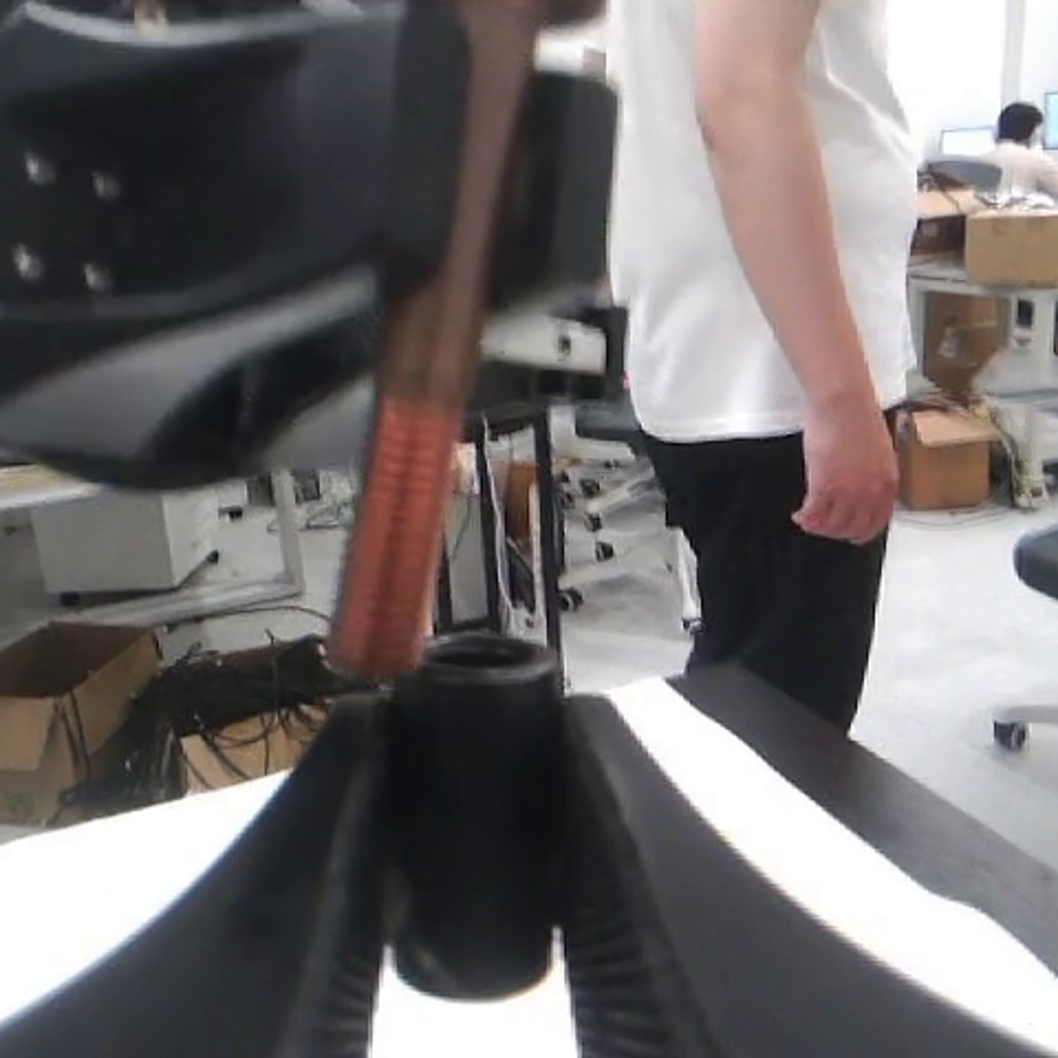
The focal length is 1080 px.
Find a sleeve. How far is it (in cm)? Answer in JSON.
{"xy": [474, 752], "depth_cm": 10.4}
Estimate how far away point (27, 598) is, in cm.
299.9
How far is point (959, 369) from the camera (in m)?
3.427
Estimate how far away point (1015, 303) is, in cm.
314.8
